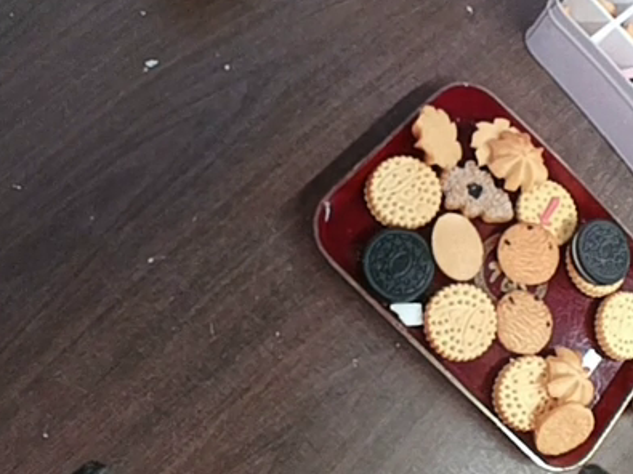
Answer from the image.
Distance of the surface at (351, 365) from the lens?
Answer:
32.1 cm
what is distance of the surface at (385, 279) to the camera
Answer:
32.1 cm
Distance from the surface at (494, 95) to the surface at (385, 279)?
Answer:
17.0 cm
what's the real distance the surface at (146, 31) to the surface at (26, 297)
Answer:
20.7 cm
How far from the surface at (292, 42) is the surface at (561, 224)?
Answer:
23.1 cm
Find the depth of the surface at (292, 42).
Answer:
37.4 cm
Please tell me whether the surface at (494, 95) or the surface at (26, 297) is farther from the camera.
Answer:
The surface at (494, 95)
